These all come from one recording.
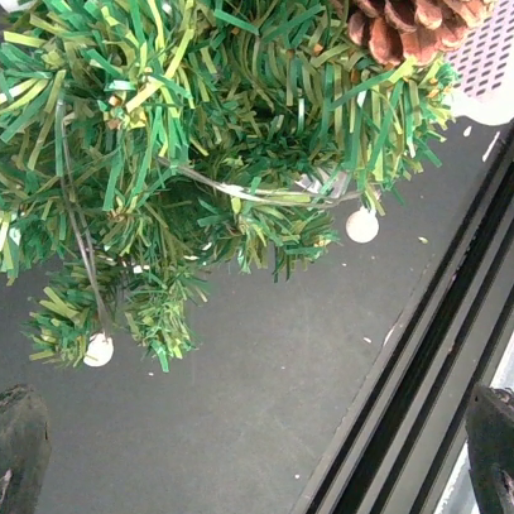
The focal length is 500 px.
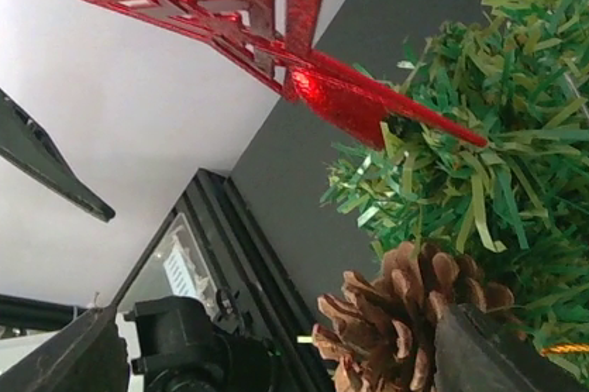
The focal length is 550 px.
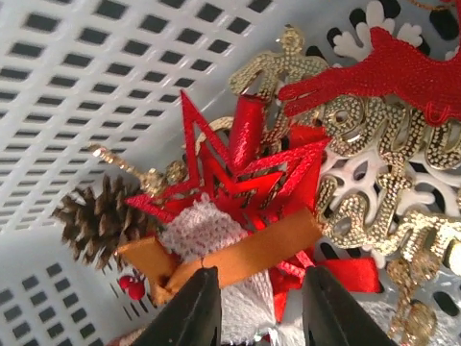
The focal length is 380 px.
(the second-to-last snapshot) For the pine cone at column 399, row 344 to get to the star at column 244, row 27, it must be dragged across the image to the left.
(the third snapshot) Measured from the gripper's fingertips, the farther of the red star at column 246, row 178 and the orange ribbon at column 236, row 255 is the red star.
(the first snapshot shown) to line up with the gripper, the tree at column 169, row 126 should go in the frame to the right.
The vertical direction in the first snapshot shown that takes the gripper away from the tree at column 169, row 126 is down.
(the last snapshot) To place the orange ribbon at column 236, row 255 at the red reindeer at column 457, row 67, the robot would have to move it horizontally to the right in the image.
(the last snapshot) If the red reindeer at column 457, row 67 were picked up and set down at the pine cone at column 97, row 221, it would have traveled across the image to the left.
